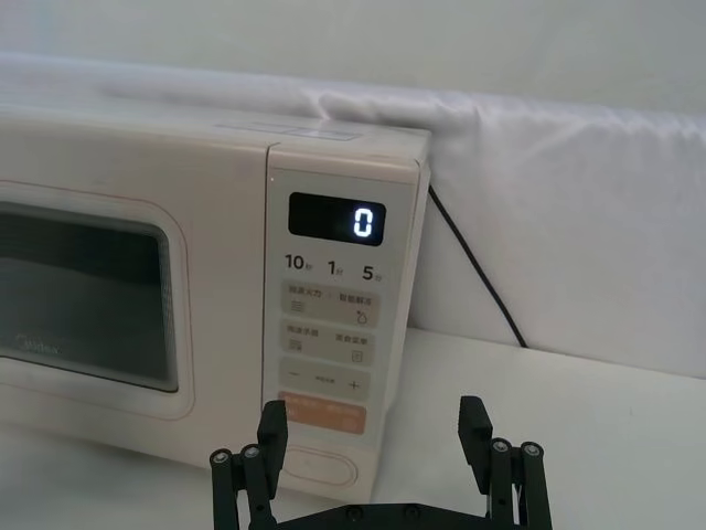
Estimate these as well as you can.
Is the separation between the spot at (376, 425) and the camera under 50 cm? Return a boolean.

True

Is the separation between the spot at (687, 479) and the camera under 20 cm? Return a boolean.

False

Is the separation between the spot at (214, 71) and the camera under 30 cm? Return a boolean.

False

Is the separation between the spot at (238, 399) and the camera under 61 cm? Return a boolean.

True

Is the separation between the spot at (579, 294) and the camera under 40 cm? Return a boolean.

False

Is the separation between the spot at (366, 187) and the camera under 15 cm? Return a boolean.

False

